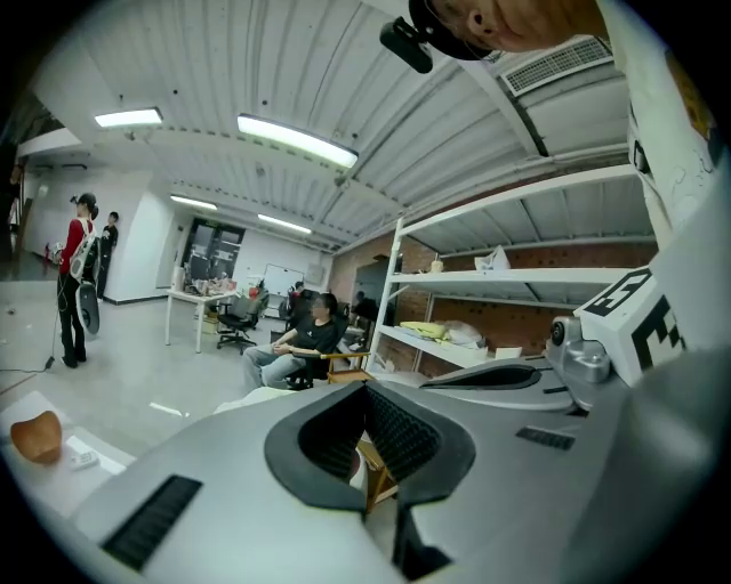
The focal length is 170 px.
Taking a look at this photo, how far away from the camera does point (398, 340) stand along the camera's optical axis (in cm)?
222.2

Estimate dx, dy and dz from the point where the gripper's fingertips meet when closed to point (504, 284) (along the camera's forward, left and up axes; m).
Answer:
(0.713, -0.763, 0.098)

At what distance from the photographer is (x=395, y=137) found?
60.01 inches

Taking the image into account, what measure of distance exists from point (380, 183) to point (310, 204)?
72.01 inches

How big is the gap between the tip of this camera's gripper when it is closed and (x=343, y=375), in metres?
1.183

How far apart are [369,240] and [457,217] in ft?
9.288

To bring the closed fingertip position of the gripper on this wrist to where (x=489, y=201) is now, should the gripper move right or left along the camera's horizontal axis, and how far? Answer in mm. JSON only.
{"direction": "right", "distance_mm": 724}

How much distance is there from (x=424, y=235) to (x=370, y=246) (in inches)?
90.43

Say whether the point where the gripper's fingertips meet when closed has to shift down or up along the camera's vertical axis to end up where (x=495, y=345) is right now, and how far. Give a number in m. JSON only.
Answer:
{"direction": "down", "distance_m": 0.372}

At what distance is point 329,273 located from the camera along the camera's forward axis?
19.110 ft

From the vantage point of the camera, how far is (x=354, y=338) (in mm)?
2291

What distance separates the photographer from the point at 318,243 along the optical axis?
552.9 centimetres

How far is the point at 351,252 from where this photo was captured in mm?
4604

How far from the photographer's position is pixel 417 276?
3.931ft

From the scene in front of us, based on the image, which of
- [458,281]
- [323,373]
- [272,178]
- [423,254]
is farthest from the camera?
[272,178]

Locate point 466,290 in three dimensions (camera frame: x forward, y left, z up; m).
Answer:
(1.197, -0.752, 0.017)

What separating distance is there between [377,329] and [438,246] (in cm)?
101.7

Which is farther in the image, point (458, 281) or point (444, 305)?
point (444, 305)

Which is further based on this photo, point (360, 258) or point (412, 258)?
point (360, 258)

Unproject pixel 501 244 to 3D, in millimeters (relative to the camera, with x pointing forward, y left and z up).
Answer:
(1235, -1156, 407)

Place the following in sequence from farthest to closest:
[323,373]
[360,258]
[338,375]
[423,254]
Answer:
[360,258] → [423,254] → [323,373] → [338,375]

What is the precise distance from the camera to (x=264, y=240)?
5001mm

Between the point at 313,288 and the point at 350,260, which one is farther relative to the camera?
the point at 313,288

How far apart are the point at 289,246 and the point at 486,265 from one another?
558.8 cm

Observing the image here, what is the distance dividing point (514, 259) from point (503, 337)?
25.16 inches

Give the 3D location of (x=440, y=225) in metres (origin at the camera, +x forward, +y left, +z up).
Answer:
(1.236, -0.574, 0.519)

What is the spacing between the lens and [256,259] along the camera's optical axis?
16.078ft
